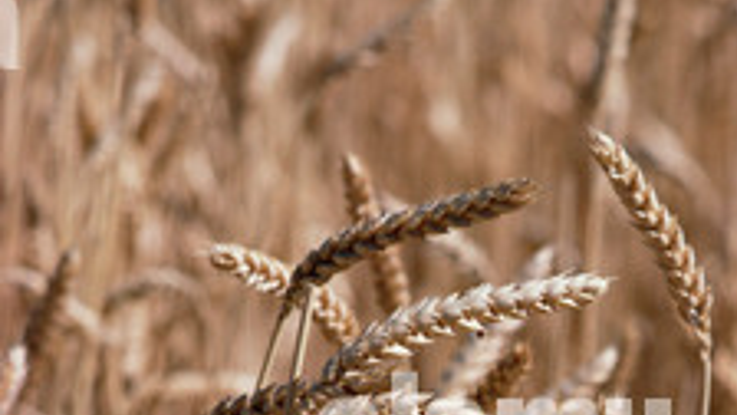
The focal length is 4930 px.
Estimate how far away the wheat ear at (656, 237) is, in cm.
165.9
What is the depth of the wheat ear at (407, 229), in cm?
159.3
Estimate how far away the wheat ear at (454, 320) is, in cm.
159.4
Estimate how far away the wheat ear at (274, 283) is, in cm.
163.9
